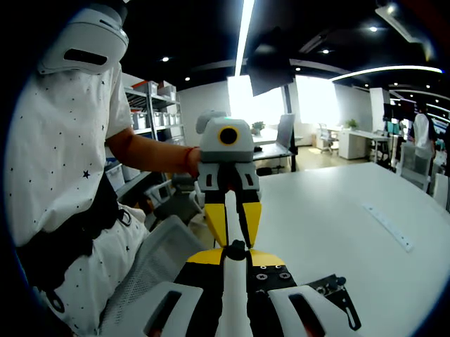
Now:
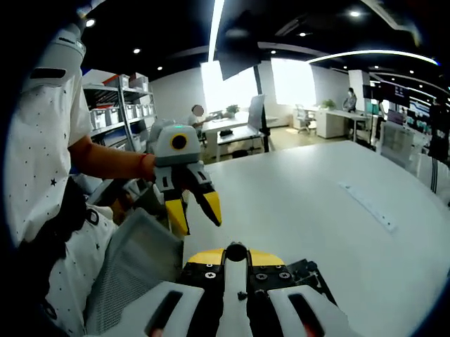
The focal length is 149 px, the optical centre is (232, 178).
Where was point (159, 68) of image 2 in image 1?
[187, 79]
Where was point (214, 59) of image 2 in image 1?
[242, 73]
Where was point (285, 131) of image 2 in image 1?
[308, 151]
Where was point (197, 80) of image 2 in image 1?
[223, 94]
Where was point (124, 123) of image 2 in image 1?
[151, 129]
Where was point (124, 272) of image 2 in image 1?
[151, 278]
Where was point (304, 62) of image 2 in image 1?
[328, 80]
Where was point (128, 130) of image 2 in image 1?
[154, 136]
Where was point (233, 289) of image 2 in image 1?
hidden
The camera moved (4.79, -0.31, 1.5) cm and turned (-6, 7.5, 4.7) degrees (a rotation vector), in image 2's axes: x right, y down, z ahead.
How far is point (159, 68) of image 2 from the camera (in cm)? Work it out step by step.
Match in image 1: (187, 79)
Lens distortion: too large to triangulate
Depth ≈ 308.6 cm
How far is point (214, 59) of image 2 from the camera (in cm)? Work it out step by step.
Match in image 1: (242, 73)
Lens distortion: too large to triangulate
Depth ≈ 331.9 cm
